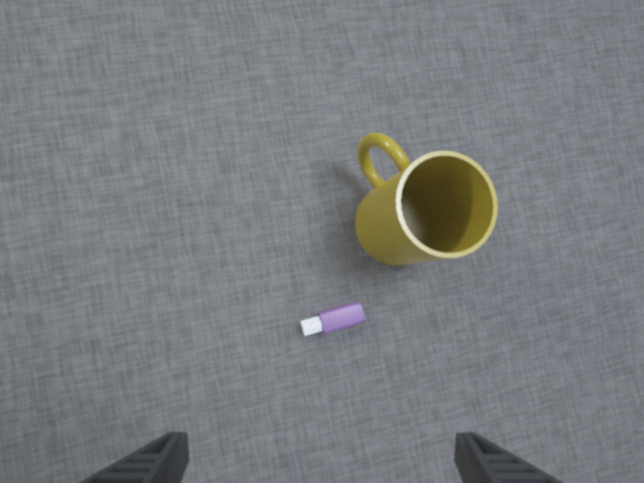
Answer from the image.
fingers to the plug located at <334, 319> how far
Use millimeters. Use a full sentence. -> The plug located at <334, 319> sits 290 mm from the gripper's fingertips.
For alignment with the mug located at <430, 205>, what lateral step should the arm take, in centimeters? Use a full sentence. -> The side offset from the fingertips to the mug located at <430, 205> works out to 9.4 cm right.
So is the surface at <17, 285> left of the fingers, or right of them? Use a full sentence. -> To line up with the surface at <17, 285>, the gripper must shift left.
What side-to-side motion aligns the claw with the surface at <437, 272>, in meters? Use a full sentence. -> Lining my fingers up with the surface at <437, 272> takes a sideways move of 0.101 m right.
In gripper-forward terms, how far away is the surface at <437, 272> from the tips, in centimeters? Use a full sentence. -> Counting only the direction the gripper points, the surface at <437, 272> is ahead of the jaw tips by 31.9 cm.
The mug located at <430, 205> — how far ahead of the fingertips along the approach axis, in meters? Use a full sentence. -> Along where the gripper points, the separation between its tips and the mug located at <430, 205> is 0.327 m.
